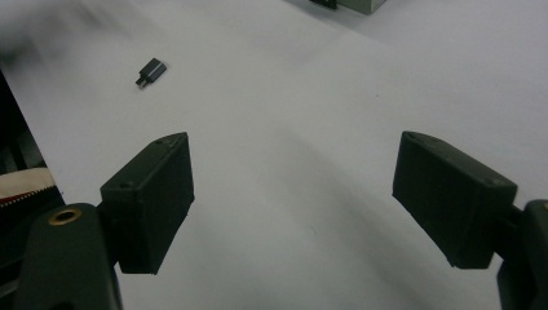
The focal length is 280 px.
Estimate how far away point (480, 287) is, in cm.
11.2
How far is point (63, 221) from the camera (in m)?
0.065
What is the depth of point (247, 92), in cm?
19.4
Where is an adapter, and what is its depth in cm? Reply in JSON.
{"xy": [150, 70], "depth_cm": 22.3}
